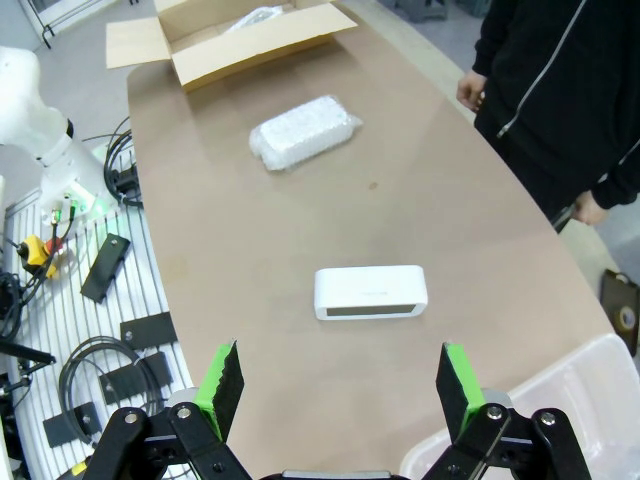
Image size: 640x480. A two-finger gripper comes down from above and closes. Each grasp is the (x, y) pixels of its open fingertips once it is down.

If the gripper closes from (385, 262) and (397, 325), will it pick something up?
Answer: Yes

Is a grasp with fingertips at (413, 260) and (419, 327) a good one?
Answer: No

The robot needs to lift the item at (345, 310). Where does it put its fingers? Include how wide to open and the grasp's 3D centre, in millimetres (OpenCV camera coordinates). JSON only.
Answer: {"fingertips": [[347, 264], [352, 327]], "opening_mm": 83, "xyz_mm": [37, 58, 445]}

